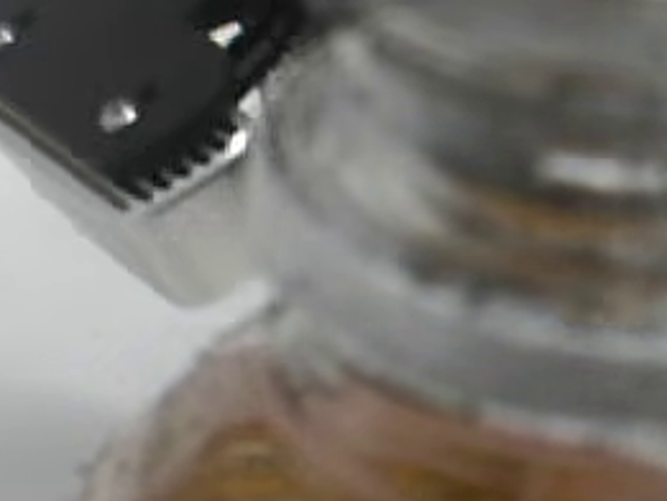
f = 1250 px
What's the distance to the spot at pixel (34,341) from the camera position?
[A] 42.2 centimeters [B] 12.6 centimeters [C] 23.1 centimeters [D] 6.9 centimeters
[A]
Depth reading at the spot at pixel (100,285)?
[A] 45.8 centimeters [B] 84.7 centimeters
[A]
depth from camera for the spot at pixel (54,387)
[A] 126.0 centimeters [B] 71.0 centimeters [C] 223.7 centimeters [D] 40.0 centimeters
[D]
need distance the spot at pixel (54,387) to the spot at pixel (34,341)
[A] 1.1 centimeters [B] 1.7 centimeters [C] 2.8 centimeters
[C]
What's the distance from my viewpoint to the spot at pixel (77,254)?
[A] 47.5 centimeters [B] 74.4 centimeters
[A]
